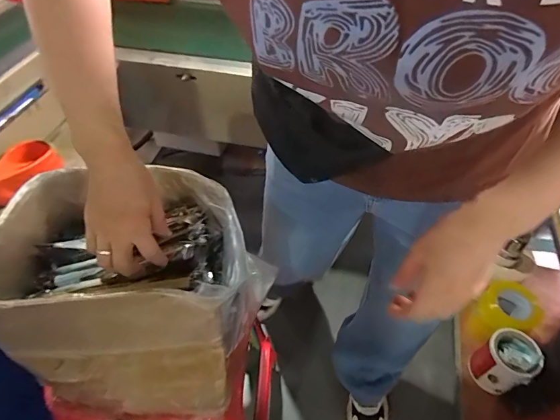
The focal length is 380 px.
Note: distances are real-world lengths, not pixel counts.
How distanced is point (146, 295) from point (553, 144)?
40.9cm

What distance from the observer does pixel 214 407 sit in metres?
0.54

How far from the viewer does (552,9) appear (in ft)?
0.52

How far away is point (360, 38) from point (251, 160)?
4.644 feet

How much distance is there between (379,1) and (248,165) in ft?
4.70

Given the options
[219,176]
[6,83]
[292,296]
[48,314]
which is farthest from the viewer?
[219,176]

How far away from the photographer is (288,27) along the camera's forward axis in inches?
8.59

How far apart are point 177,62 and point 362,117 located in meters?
0.82

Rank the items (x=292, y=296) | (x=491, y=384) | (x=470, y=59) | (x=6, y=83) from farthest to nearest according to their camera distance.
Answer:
1. (x=292, y=296)
2. (x=491, y=384)
3. (x=6, y=83)
4. (x=470, y=59)

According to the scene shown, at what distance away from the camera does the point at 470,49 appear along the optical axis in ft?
0.60

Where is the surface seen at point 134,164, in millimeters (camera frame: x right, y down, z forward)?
(-154, -49, 393)

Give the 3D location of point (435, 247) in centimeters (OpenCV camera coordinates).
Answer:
(14.7, 3.5, 35.7)

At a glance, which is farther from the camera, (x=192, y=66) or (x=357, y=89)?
(x=192, y=66)

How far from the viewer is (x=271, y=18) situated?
22.1 centimetres

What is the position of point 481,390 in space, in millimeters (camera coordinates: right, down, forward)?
(486, 435, 933)

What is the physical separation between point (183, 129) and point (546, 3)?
1037mm

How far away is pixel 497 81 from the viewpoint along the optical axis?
203 millimetres

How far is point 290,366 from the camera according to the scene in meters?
1.13

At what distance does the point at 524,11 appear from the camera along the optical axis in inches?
6.32

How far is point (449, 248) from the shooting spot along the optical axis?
1.157 ft

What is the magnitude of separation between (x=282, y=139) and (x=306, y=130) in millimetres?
46

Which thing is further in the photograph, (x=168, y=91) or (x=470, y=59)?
(x=168, y=91)

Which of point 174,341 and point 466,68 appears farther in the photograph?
point 174,341
